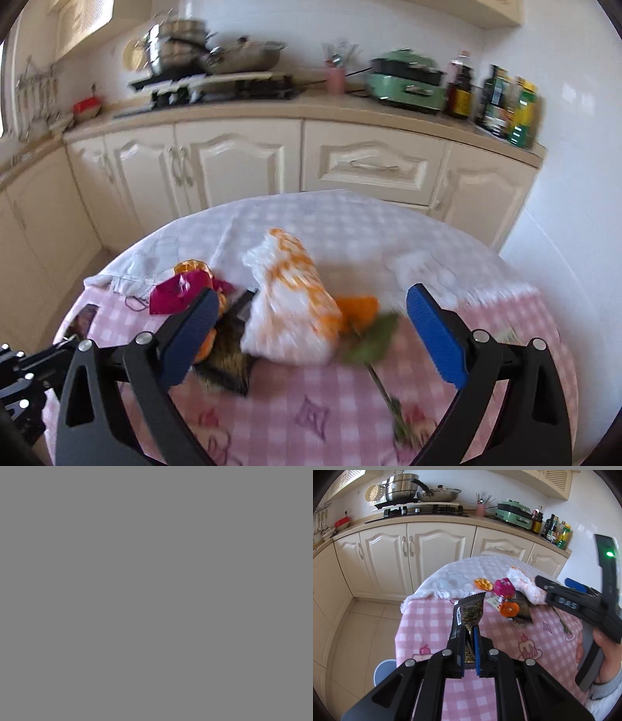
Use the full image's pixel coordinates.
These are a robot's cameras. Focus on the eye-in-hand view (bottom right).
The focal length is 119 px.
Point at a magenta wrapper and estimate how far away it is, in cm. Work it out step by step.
Position in the image: (503, 588)
Endpoints: (493, 584), (515, 590)
Size in the image = √((515 - 493)² + (590 - 584)²) = 23 px
True size ≈ 4.1 cm
Depth = focal length × true size / size in the image = 119 × 4.1 / 23 = 21.2 cm
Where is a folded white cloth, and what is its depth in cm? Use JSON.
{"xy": [460, 578], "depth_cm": 26.7}
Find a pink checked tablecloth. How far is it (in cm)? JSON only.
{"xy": [433, 624], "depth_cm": 17.5}
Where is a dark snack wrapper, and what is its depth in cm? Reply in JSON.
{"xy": [470, 613], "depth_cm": 13.0}
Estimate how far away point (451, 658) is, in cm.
7.7
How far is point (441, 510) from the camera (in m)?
0.707
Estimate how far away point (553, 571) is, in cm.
83.0
